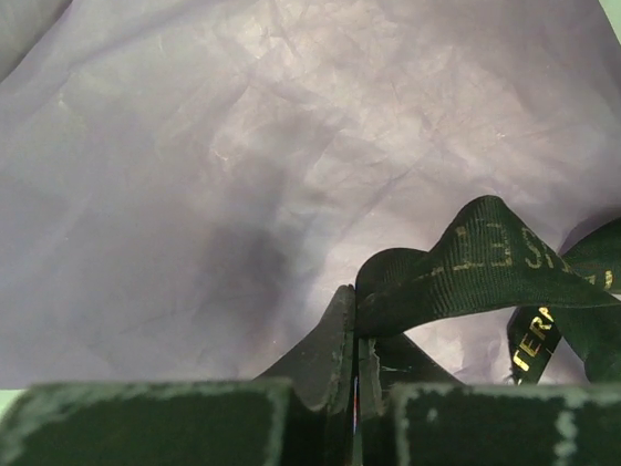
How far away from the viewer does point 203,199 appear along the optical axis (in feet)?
0.65

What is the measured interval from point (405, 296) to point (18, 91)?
162mm

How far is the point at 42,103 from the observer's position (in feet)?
0.61

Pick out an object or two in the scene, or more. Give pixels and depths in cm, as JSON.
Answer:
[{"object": "paper", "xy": [224, 172], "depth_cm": 19.4}]

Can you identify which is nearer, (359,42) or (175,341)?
(359,42)

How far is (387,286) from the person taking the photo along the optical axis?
0.11m

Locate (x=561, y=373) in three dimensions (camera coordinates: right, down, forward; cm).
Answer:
(10.8, 6.1, 19.3)

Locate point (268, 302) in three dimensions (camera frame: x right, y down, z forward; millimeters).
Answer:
(-17, 30, 206)

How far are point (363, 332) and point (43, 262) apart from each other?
0.504ft

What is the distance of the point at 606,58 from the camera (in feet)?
0.56

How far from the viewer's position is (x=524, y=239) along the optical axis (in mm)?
107

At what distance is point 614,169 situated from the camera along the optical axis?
178mm

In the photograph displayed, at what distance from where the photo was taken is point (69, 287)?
20.6cm

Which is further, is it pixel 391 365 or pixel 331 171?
pixel 331 171

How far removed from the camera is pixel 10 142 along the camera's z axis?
0.19m

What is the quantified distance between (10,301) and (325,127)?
5.78 inches

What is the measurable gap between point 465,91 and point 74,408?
0.579 ft

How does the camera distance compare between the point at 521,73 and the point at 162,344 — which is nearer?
the point at 521,73
